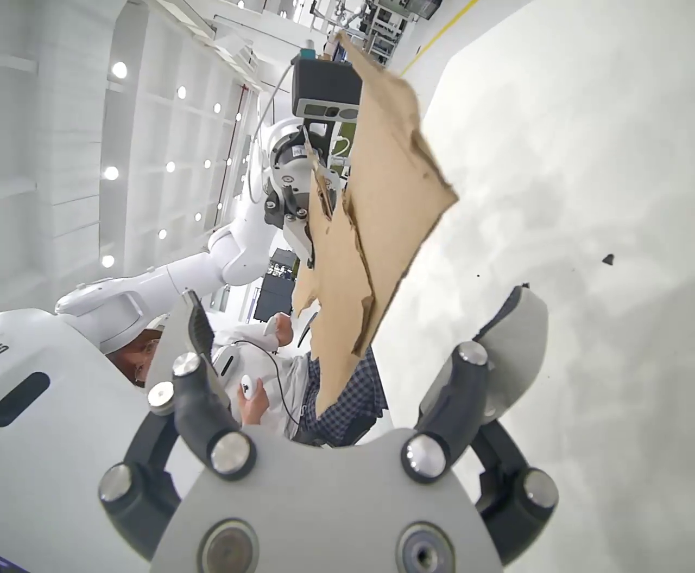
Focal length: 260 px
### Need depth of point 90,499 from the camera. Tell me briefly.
Roughly 0.23 m.

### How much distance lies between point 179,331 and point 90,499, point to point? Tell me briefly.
Just about 0.32 m.

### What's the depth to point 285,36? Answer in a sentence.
It's 3.75 m away.

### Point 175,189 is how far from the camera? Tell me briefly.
Roughly 4.91 m from the viewpoint.

